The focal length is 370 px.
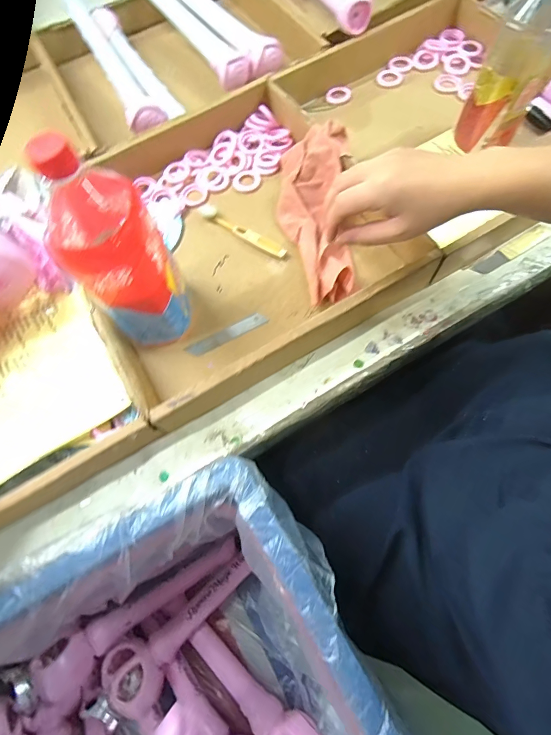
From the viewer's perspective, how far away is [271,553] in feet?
1.055

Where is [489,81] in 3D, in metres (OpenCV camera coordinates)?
(0.246, -0.329, 0.425)

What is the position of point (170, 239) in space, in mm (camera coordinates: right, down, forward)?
(-139, -169, 487)

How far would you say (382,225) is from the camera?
321 mm

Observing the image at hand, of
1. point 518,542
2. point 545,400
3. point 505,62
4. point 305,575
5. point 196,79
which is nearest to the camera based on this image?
point 518,542

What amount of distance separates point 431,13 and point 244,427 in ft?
2.209

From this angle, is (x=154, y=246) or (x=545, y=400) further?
(x=545, y=400)

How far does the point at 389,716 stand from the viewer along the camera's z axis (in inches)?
11.18

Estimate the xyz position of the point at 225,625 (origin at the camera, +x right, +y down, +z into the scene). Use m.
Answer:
(-0.089, 0.454, 0.649)

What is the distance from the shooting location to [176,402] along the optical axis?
13.72 inches

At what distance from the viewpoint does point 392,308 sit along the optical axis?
0.426 metres

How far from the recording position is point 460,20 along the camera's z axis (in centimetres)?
56.9

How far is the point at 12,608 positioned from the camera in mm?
324

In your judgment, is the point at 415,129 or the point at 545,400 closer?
the point at 545,400

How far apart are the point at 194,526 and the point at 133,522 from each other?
2.26 inches

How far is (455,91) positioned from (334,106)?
0.180 meters

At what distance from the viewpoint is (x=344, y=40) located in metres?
0.552

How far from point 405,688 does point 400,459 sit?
255 mm

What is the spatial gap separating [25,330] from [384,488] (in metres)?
0.464

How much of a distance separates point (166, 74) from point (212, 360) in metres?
0.537

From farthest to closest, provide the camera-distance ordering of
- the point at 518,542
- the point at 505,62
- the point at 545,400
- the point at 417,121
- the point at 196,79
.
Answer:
the point at 196,79, the point at 417,121, the point at 505,62, the point at 545,400, the point at 518,542

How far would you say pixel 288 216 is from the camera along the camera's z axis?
0.476 m

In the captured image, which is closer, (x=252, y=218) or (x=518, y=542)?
(x=518, y=542)
